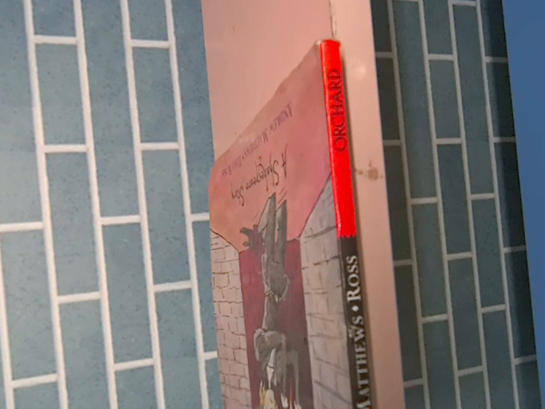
camera-nearest of the point at 262,381 and the point at 5,231:
The point at 262,381
the point at 143,311 distance from lens:
0.391 m
3D dist the point at 170,41 to the point at 182,200:
0.135 m
the point at 170,41 depth:
0.420 m
the point at 285,29 camera range:
0.152 m
range to the point at 182,200:
0.408 m
the point at 465,365 depth value:
0.474 m
d(the point at 5,231, the point at 465,365):
0.463 m
